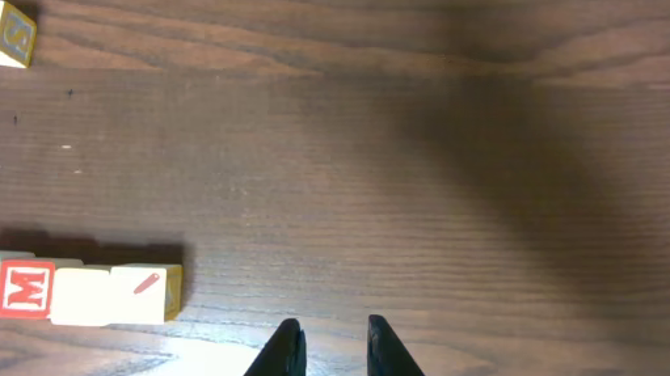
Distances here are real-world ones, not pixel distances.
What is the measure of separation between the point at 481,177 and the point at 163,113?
20.7 cm

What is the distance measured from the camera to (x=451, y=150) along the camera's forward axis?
275 mm

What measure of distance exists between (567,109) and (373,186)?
0.455 feet

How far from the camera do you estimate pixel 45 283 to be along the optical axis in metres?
0.22

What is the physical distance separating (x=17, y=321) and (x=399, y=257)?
0.23 meters

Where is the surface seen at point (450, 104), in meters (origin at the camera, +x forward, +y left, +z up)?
(0.278, -0.075, 0.054)

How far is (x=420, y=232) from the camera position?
26.7cm

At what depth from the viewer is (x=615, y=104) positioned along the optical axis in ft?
0.93

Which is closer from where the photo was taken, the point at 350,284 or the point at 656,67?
the point at 350,284

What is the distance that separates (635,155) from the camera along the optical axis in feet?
0.92

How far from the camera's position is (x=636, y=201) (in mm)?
276

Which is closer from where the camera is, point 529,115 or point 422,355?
point 422,355

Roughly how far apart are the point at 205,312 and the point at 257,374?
20.5 centimetres

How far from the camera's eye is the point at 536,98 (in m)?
0.28

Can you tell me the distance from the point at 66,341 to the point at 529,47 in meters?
0.35

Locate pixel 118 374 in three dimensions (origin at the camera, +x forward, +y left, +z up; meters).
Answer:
(0.249, 0.130, -0.112)

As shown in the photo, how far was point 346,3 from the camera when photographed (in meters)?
0.28

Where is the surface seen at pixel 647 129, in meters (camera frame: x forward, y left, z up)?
(0.283, -0.206, 0.039)

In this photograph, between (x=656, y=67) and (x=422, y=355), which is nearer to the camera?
(x=422, y=355)

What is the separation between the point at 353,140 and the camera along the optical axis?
27.2 cm

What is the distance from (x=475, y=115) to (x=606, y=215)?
10.5 cm
